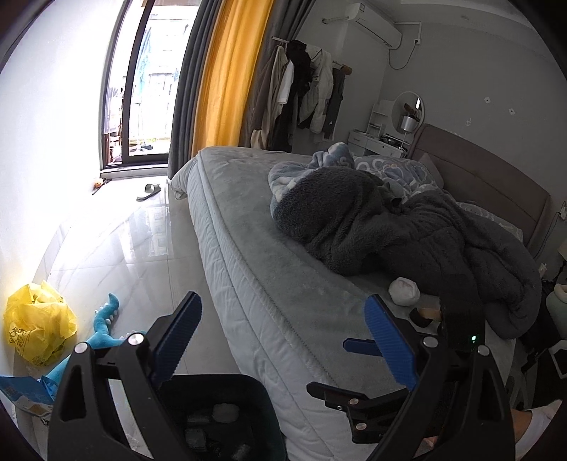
**Question:** Report the depth value at the point at x=197, y=111. No need to be exact.
**Answer:** 1422 mm

**Question:** the depth at the blue plush toy at x=106, y=326? No need to be exact.
**Answer:** 528 mm

**Question:** How far does the bed at x=284, y=248 lie from the point of view of this shot? No need to be exact.
**Answer:** 430 mm

**Question:** Tell me the distance from the camera to the dark grey fleece blanket at x=390, y=231. No need to be exact.
**Answer:** 354 mm

